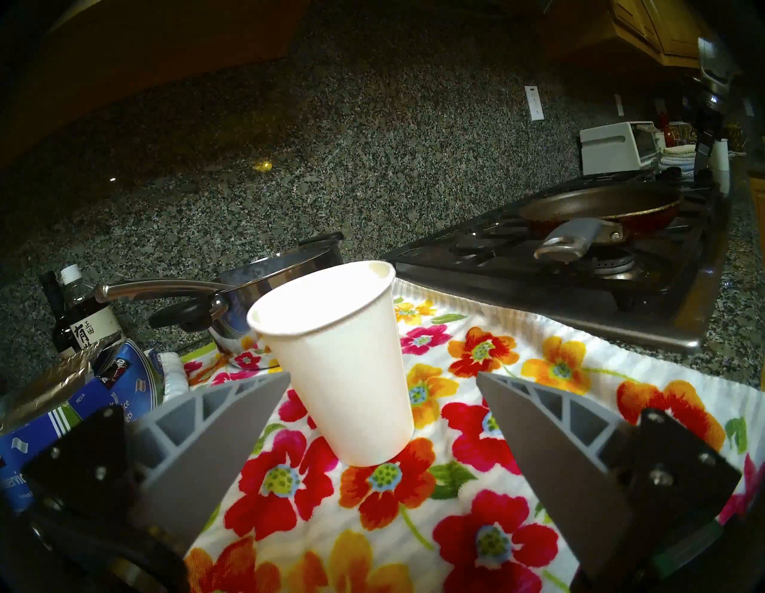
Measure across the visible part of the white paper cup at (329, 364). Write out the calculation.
Physical size ≈ 12.1 cm
Opposite edges: (318, 271), (341, 461)
Size in pixels = √((341 - 318)² + (461 - 271)²) = 191 px
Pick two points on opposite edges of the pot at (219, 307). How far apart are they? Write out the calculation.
Physical size ≈ 9.4 cm
Opposite edges: (220, 273), (238, 354)
Size in pixels = √((238 - 220)² + (354 - 273)²) = 83 px
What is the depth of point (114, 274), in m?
0.426
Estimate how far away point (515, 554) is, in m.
0.099
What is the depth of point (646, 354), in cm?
17.8
